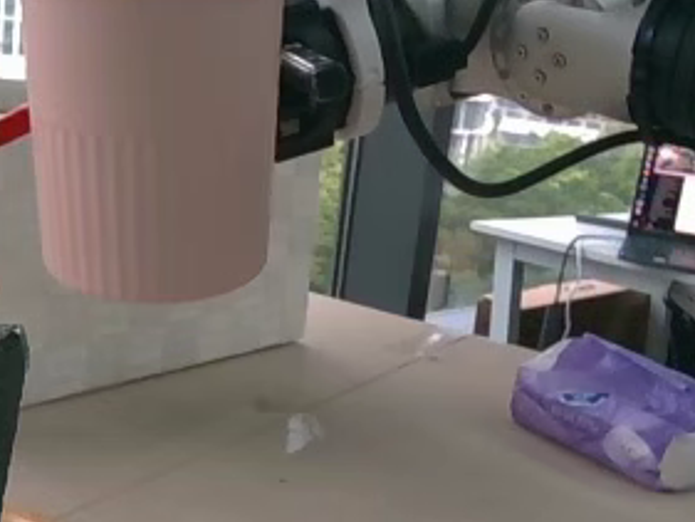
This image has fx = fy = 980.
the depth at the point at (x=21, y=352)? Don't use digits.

Ten centimetres

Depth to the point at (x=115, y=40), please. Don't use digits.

Thirty centimetres

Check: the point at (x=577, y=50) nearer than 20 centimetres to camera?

No

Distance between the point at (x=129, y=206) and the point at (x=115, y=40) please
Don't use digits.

Five centimetres

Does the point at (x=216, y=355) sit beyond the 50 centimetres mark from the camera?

Yes

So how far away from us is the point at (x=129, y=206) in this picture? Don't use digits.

Thirty-two centimetres

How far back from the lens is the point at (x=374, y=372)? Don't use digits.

Seventy-one centimetres

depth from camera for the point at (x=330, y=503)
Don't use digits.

Forty-eight centimetres

